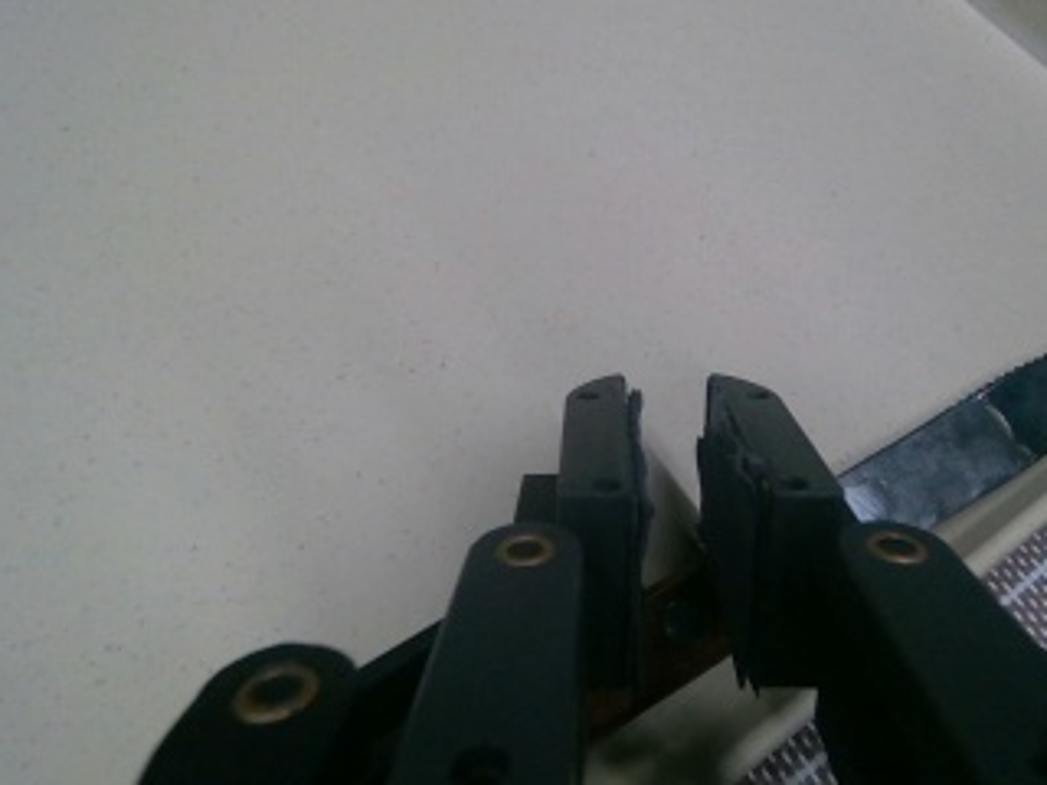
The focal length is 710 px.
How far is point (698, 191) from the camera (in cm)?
14.4
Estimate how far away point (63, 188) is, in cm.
12.7
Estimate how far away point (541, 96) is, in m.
0.151
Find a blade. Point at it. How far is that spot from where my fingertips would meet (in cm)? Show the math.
Where the fingertips would meet: at (660, 433), depth ≈ 11.2 cm
Blade: at (963, 453), depth ≈ 11.7 cm
Ahead = object depth - fingertip depth = 11.7 - 11.2 = 0.5 cm
Right of the fingertips ≈ 5.0 cm
Down from the fingertips ≈ 0.3 cm
Straight-line distance = √(ahead² + right² + down²) = √(0.5² + 5.0² + 0.3²) = 5.0 cm
